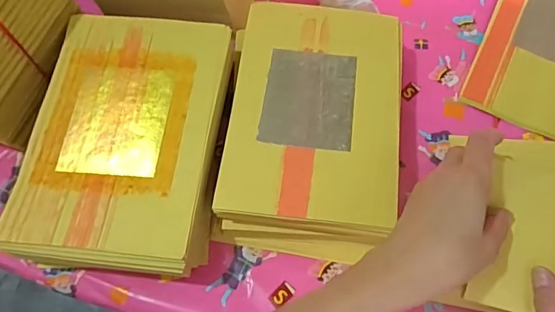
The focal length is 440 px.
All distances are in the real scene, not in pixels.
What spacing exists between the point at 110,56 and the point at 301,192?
237 mm

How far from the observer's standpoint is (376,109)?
412mm

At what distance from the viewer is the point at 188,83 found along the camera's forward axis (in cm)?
42.9

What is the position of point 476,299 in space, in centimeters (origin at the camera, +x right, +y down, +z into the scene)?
(15.3, 10.9, 32.8)

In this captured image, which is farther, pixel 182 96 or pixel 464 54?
pixel 464 54

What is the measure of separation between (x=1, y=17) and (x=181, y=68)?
161mm

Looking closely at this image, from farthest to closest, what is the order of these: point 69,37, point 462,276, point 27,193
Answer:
point 69,37
point 27,193
point 462,276

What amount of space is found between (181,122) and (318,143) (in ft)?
0.425

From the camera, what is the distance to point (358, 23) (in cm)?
44.7

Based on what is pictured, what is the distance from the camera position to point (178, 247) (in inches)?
14.62

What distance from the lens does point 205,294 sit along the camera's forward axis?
0.420 meters

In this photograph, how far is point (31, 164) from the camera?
40.8 cm

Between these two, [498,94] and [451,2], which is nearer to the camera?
[498,94]

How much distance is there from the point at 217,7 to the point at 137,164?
191 mm

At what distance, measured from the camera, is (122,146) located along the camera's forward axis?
0.408 meters

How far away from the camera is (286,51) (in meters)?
0.441

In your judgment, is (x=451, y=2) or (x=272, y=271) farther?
(x=451, y=2)

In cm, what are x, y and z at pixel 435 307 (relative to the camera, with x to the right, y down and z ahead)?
(14.7, 14.0, 40.3)

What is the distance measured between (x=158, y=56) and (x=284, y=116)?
14.2cm

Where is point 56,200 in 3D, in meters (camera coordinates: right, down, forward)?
(-0.189, 0.038, 0.394)

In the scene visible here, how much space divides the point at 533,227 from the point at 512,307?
7.6 centimetres

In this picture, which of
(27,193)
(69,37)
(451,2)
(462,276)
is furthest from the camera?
(451,2)

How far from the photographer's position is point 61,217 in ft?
1.276
